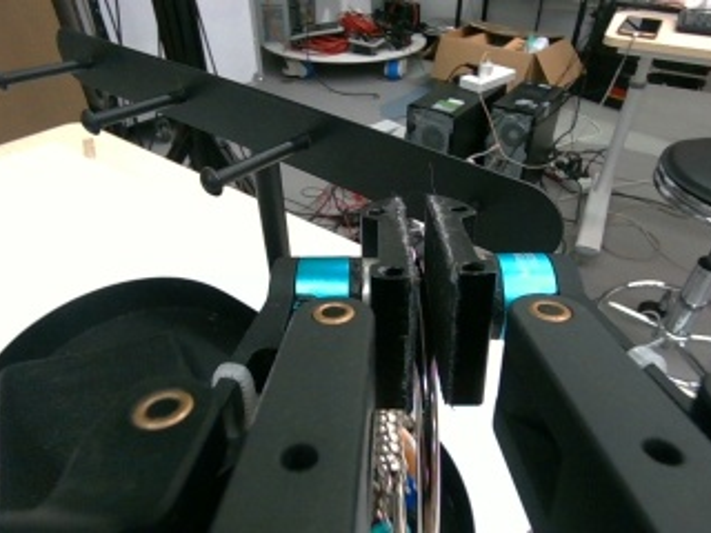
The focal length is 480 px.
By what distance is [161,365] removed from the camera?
1.007 feet

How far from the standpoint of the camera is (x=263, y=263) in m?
0.41

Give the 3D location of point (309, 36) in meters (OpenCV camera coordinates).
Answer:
(-0.254, -1.303, 2.737)

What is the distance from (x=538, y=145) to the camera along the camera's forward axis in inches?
62.26

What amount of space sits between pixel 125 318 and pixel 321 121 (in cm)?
25.5

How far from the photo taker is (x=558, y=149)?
202.5cm

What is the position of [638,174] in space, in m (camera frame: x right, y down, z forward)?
(1.138, -0.370, 1.882)

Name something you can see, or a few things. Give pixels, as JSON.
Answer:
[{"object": "peg", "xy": [254, 163]}]

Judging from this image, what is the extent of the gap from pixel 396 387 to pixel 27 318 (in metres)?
0.37

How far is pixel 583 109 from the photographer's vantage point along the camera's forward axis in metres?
2.41

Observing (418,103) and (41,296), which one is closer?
(41,296)

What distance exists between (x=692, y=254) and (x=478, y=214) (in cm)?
168.4

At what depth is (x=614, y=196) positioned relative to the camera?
1.75 m

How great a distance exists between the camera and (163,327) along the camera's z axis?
0.35 metres

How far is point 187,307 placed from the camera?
354 millimetres

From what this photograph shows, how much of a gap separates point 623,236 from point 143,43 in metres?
1.65

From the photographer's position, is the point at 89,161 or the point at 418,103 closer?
the point at 89,161

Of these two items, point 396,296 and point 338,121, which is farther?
point 338,121
